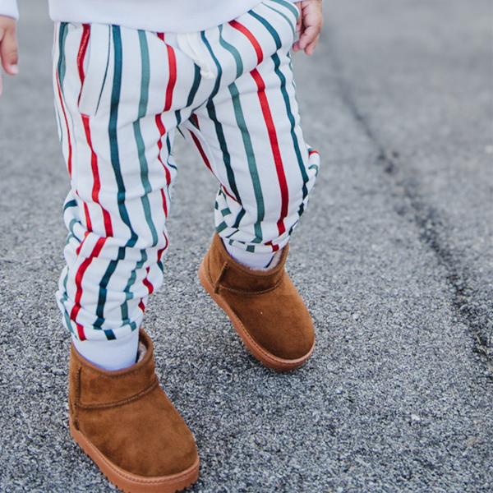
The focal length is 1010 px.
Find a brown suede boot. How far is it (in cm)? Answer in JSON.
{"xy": [260, 307], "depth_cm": 87.8}
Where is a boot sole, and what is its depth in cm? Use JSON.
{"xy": [246, 336], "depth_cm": 89.0}
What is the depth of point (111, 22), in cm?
70.9
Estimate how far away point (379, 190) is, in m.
1.261
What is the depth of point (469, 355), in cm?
92.1
